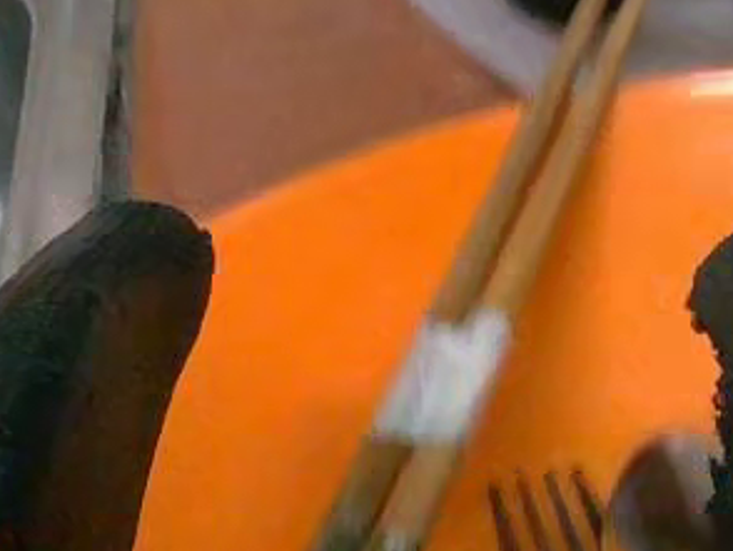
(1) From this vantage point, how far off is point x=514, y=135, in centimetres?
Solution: Roughly 19.7 centimetres.
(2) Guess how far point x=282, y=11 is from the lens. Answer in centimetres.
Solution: Roughly 35.9 centimetres from the viewpoint.
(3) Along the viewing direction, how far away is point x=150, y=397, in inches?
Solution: The depth is 3.6 inches.
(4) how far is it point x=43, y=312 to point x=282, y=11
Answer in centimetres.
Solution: Roughly 29.8 centimetres in a straight line.
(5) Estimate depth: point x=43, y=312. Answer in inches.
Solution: About 3.0 inches.
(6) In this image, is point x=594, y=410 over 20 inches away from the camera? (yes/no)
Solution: No.
